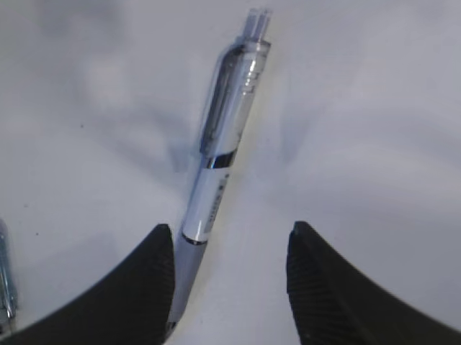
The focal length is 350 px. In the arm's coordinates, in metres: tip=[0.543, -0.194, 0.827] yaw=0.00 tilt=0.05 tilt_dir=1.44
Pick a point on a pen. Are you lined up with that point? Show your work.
Pen: at (242, 64)
Spot straight below the gripper: (227, 197)
Error right in the image ≈ 0.006 m
Error up in the image ≈ 0.053 m
Image right, in the arm's axes = (cos(yaw), sin(yaw)) = (cos(0.00), sin(0.00)) = (1.000, 0.000)
Image up, in the arm's axes = (-sin(yaw), cos(yaw)) = (0.000, 1.000)
Move = error right × image right + error up × image up = 0.006 × (1.000, 0.000) + 0.053 × (0.000, 1.000) = (0.006, 0.053) m
Goal = tip + move = (0.543, -0.194) + (0.006, 0.053) = (0.549, -0.141) m
Length of the move = √(0.006² + 0.053²) = 0.053 m
Lined up (within 0.02 m)? 0.053 ≥ 0.02, so no
